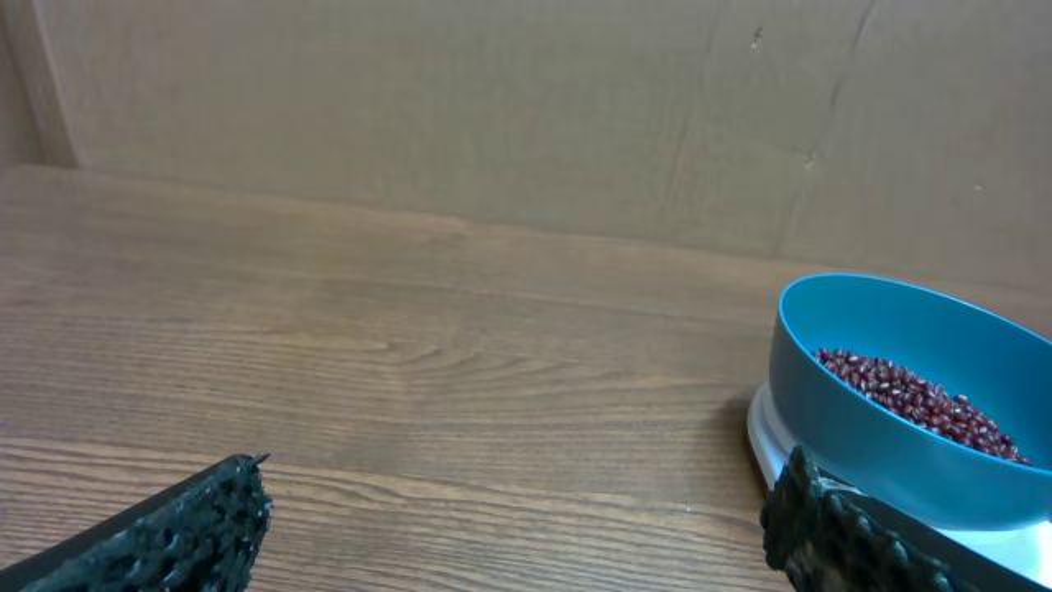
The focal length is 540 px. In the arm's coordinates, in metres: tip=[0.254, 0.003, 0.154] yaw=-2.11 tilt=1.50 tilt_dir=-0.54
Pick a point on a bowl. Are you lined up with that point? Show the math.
Bowl: at (962, 490)
Where the gripper would land if it went straight down: below the image
Error right in the image ≈ 0.204 m
Error up in the image ≈ 0.093 m
Image right, in the arm's axes = (cos(yaw), sin(yaw)) = (cos(-2.11), sin(-2.11)) = (-0.513, -0.858)
Image up, in the arm's axes = (-sin(yaw), cos(yaw)) = (0.858, -0.513)
Move = error right × image right + error up × image up = 0.204 × (-0.513, -0.858) + 0.093 × (0.858, -0.513) = (-0.025, -0.223) m
New position = tip + move = (0.254, 0.003) + (-0.025, -0.223) = (0.229, -0.220) m
Length of the move = √((-0.025)² + (-0.223)²) = 0.224 m
Lined up (within 0.02 m)? 0.224 ≥ 0.02, so no
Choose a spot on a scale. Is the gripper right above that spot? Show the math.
Scale: at (1016, 548)
Where the gripper would land if it went straight down: below the image
Error right in the image ≈ 0.281 m
Error up in the image ≈ 0.111 m
Image right, in the arm's axes = (cos(yaw), sin(yaw)) = (cos(-2.11), sin(-2.11)) = (-0.513, -0.858)
Image up, in the arm's axes = (-sin(yaw), cos(yaw)) = (0.858, -0.513)
Move = error right × image right + error up × image up = 0.281 × (-0.513, -0.858) + 0.111 × (0.858, -0.513) = (-0.049, -0.298) m
New position = tip + move = (0.254, 0.003) + (-0.049, -0.298) = (0.205, -0.295) m
Length of the move = √((-0.049)² + (-0.298)²) = 0.302 m
Lined up (within 0.02 m)? 0.302 ≥ 0.02, so no
